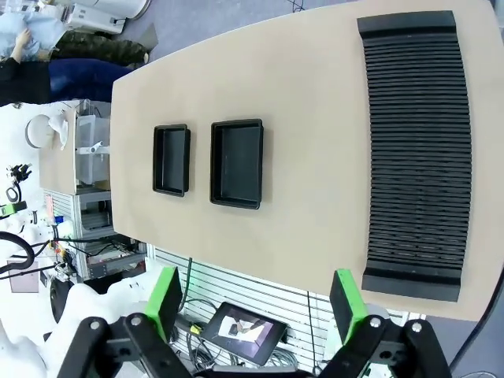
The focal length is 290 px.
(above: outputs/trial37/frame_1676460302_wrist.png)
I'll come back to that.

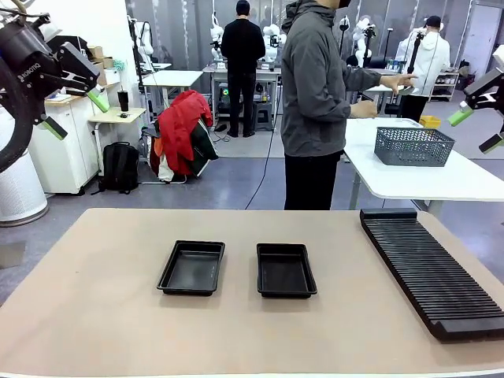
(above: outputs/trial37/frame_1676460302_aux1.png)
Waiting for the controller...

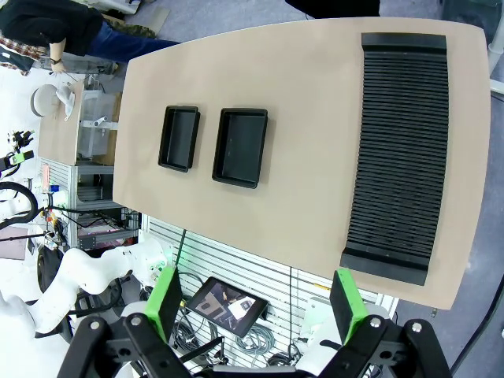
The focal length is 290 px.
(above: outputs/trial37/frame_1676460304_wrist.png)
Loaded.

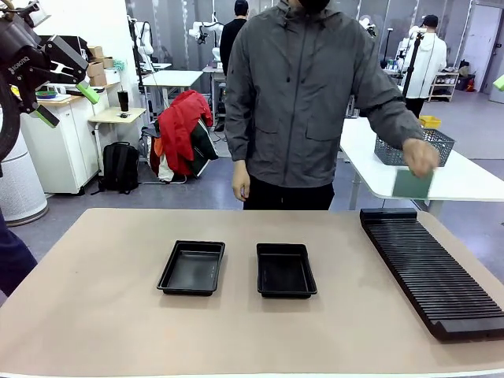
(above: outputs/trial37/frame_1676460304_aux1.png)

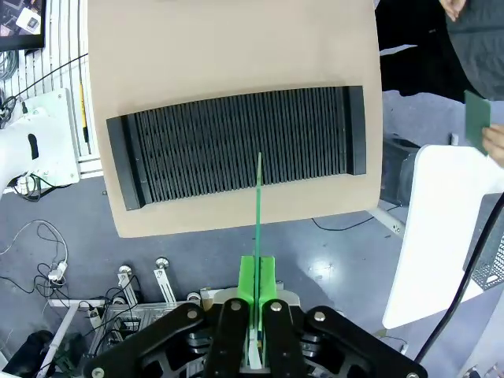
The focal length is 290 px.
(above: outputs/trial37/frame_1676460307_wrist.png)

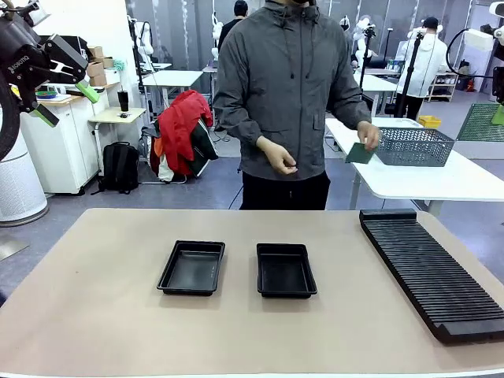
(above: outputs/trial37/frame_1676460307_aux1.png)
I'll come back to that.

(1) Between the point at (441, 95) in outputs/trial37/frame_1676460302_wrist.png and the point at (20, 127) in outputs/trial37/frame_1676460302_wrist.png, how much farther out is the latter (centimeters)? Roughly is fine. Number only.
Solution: 199
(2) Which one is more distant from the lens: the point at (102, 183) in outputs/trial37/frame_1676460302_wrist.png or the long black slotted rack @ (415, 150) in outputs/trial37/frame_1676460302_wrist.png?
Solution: point at (102, 183) in outputs/trial37/frame_1676460302_wrist.png
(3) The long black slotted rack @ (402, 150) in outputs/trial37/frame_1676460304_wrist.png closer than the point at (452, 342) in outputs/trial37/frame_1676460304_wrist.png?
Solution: yes
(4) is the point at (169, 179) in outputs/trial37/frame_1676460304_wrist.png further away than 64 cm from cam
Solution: yes
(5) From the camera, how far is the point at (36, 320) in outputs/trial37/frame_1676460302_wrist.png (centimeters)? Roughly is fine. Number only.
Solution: 225
